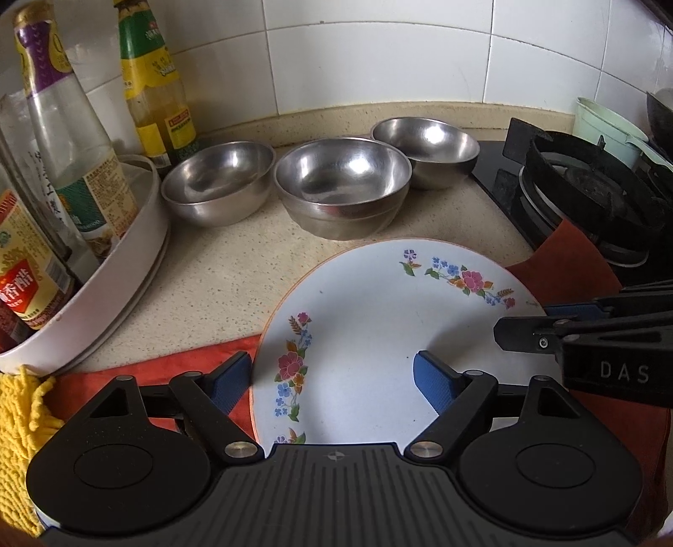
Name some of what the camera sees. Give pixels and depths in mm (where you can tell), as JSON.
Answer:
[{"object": "black gas stove burner", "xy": [589, 197], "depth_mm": 214}, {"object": "orange cloth", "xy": [160, 366], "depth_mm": 201}, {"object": "white round tray", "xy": [125, 269], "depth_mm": 215}, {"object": "yellow mop-like cloth", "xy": [21, 425]}, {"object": "white floral plate", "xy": [378, 332], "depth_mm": 157}]

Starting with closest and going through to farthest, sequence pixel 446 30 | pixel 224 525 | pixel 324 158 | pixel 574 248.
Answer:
pixel 224 525, pixel 574 248, pixel 324 158, pixel 446 30

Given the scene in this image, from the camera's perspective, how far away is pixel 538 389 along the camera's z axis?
77 mm

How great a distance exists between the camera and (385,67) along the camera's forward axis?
1.177ft

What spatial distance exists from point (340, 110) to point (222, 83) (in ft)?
0.540

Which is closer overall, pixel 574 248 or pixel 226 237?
pixel 574 248

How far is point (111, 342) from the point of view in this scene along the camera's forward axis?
0.707 ft

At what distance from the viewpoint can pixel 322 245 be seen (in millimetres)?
273

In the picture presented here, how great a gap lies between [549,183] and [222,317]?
336mm

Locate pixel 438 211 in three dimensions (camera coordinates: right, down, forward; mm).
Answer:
(103, -72, 297)

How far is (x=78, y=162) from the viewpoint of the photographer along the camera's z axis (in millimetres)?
161

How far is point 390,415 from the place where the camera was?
14.4cm

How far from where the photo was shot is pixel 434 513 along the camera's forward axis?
0.042 m

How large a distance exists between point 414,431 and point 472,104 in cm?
49.0

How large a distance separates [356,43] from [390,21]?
0.058m

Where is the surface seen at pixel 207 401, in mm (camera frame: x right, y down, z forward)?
(-37, 34, 81)

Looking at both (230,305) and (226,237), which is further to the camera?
(226,237)

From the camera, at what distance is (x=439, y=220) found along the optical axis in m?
0.289
